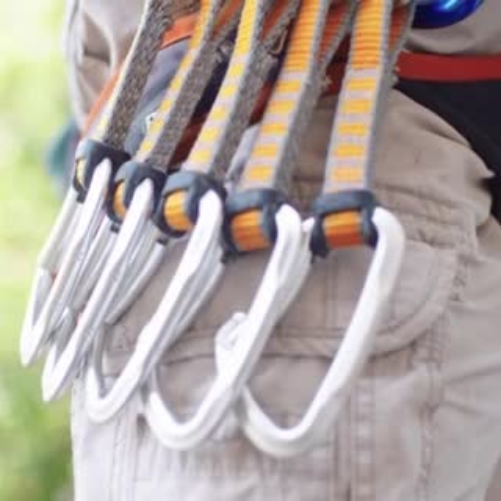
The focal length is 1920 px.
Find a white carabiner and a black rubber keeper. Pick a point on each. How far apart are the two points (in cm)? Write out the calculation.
White carabiner: at (340, 360), depth ≈ 62.1 cm
Black rubber keeper: at (191, 201), depth ≈ 65.5 cm
Offset in the image plane ≈ 7.1 cm
Depth offset = 65.5 - 62.1 = 3.4 cm
Total distance = √(offset in the image plane² + depth offset²) = √(7.1² + 3.4²) = 7.9 cm
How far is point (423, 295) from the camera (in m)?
0.67
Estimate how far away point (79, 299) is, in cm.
70.8
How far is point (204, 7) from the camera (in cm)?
72.2
